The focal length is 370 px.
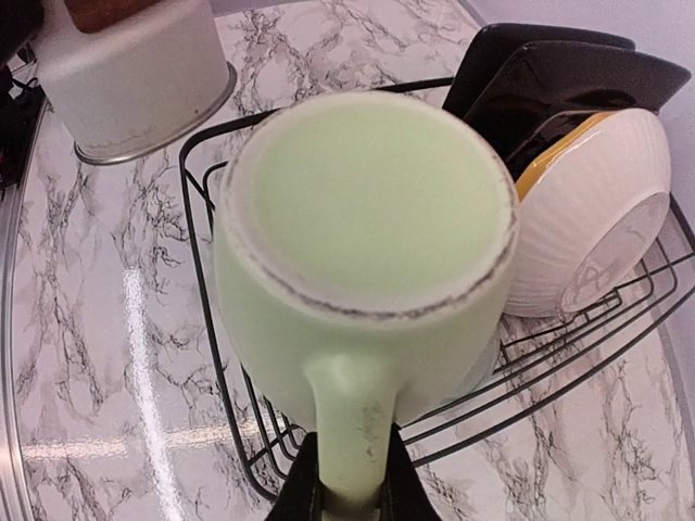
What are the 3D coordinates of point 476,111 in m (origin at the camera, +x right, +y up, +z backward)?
(0.079, 0.085, -0.196)

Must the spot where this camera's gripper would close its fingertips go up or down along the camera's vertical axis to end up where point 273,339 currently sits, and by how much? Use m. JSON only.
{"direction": "up", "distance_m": 0.038}

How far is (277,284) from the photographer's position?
5.3 centimetres

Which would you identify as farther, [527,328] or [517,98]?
[527,328]

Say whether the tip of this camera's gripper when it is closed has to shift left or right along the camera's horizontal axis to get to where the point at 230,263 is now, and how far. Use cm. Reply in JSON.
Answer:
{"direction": "left", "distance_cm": 2.0}

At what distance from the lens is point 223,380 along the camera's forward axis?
11.55 inches

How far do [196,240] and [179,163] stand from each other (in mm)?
98

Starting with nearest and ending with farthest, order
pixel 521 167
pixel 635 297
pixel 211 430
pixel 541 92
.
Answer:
pixel 541 92
pixel 521 167
pixel 211 430
pixel 635 297

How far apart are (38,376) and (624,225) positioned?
51.8cm

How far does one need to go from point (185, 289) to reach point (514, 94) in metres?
0.303

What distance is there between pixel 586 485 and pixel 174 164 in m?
0.542

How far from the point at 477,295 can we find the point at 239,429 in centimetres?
28.2

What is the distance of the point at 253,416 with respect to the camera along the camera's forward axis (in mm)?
284

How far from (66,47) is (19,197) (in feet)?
1.435

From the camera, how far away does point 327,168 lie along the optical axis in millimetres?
64

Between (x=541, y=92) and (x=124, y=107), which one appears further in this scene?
(x=541, y=92)

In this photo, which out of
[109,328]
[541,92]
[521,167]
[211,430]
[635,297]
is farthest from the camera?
[635,297]

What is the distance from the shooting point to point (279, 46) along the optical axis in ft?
1.504

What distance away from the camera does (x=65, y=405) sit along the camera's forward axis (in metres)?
0.272

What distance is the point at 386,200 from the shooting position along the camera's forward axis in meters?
0.060

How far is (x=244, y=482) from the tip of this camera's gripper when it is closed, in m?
0.228

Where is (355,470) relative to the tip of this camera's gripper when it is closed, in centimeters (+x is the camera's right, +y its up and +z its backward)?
(0.1, 1.4, 3.6)

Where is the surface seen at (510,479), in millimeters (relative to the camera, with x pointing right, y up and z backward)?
(151, -195, -266)

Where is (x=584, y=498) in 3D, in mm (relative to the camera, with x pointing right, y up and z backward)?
(236, -232, -254)

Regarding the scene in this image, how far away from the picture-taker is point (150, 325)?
12.15 inches

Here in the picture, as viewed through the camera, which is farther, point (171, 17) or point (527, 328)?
point (527, 328)

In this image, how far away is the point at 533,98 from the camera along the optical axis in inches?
7.07
